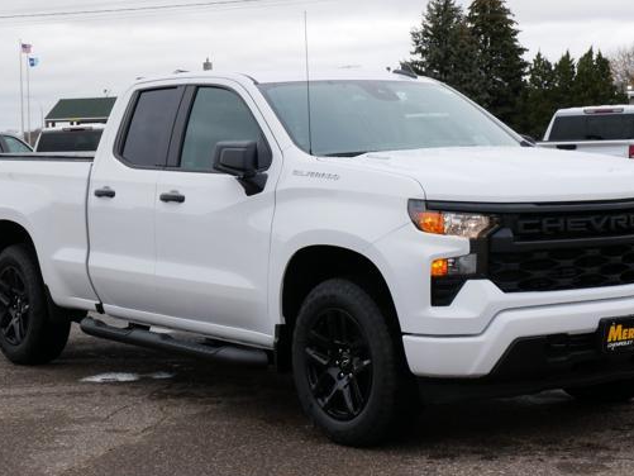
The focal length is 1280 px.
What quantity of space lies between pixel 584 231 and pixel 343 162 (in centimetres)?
120

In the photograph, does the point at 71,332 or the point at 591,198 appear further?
the point at 71,332

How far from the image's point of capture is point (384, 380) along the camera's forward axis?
19.2 ft

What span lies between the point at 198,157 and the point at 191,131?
0.22 metres

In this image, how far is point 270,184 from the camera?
656 cm

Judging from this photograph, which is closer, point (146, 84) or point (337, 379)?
point (337, 379)

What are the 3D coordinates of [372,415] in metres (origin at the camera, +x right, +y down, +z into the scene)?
(0.26, 0.82, 5.93)

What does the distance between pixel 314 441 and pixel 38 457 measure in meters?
1.33

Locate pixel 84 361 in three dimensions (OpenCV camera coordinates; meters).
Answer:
(-1.65, 0.87, 9.12)

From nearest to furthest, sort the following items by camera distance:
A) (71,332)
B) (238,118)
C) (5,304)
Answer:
(238,118) → (5,304) → (71,332)

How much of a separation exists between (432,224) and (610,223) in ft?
2.82

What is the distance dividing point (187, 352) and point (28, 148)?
54.2 feet

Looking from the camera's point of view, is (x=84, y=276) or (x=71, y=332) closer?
(x=84, y=276)

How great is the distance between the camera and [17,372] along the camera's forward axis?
28.3ft

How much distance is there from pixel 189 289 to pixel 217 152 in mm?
887

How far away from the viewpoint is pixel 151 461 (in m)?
6.01

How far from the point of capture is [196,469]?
19.2 feet

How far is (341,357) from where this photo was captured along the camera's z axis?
618cm

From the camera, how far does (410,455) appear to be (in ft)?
19.6

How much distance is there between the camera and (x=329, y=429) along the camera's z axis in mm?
6176

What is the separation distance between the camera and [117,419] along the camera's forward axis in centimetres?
700

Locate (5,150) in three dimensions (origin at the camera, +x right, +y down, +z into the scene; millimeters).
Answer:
(-5484, -1549, 22721)

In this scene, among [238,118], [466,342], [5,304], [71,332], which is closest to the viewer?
[466,342]
